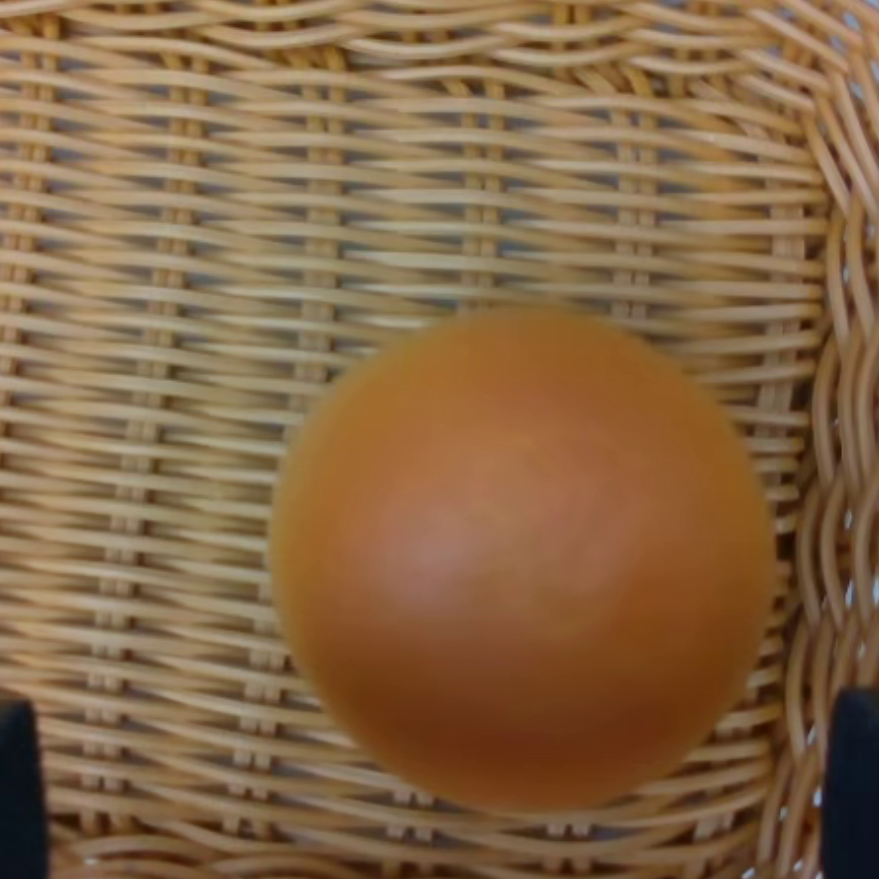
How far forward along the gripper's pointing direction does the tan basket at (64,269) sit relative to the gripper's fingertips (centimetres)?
9cm.

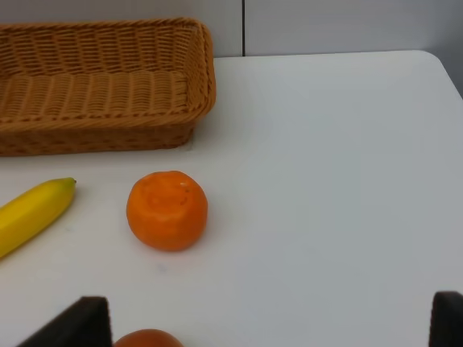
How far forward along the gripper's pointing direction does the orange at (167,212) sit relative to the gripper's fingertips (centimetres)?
28cm.

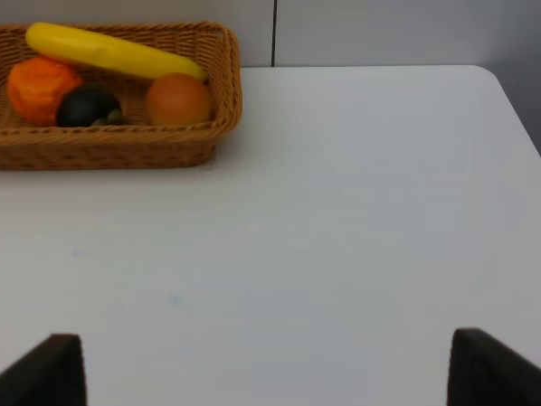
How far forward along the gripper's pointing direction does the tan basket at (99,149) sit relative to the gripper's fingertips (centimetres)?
39cm.

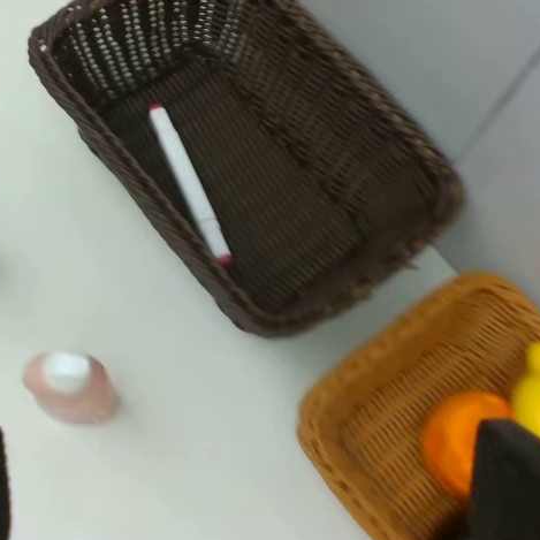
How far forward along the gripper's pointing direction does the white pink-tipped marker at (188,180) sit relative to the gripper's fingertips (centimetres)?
43cm.

